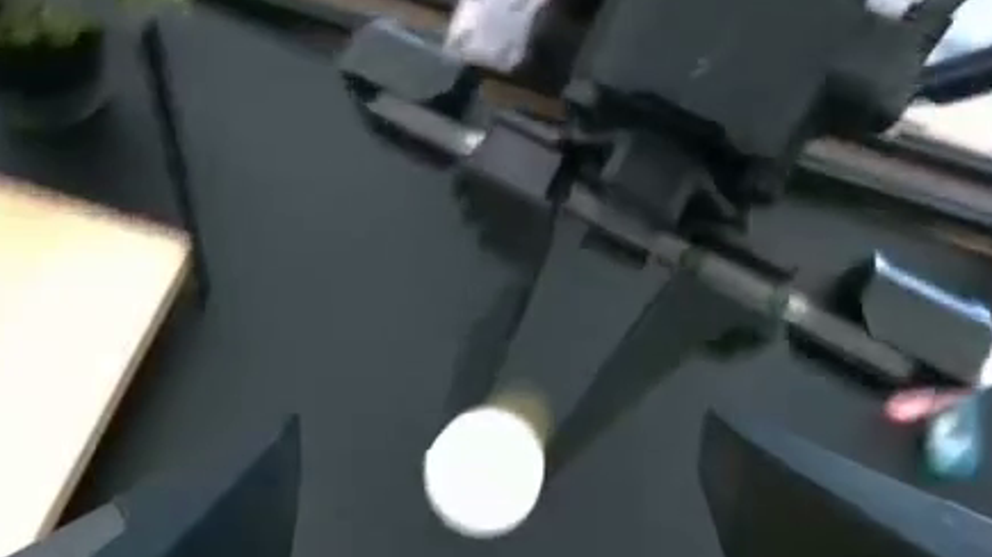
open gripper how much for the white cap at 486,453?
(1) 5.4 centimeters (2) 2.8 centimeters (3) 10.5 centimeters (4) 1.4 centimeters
2
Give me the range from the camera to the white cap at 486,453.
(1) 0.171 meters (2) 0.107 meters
1
